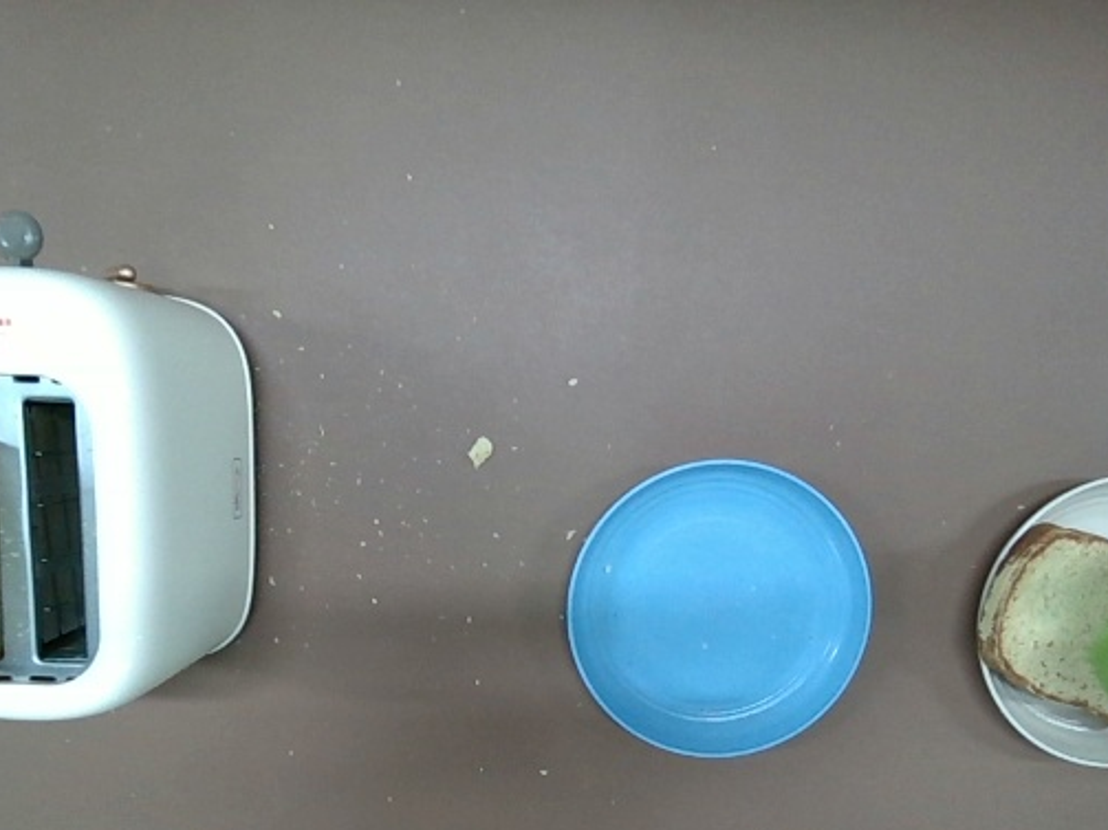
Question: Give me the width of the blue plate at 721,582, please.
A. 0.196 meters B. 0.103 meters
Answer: A

